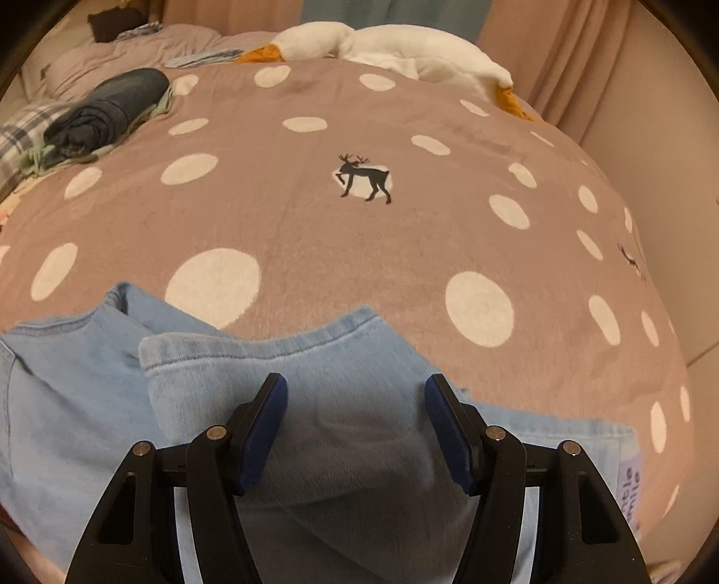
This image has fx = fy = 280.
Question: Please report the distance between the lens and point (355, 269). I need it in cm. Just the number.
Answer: 20.1

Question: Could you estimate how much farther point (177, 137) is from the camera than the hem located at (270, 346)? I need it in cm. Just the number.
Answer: 15.2

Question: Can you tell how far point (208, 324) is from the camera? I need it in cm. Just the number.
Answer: 14.6

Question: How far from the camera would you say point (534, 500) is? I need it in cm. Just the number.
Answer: 11.7

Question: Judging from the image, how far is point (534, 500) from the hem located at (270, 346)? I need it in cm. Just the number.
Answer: 18.8

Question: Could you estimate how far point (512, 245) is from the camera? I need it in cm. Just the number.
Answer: 26.5

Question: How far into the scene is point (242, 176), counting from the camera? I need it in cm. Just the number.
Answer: 24.5

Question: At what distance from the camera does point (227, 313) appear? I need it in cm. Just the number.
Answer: 16.0

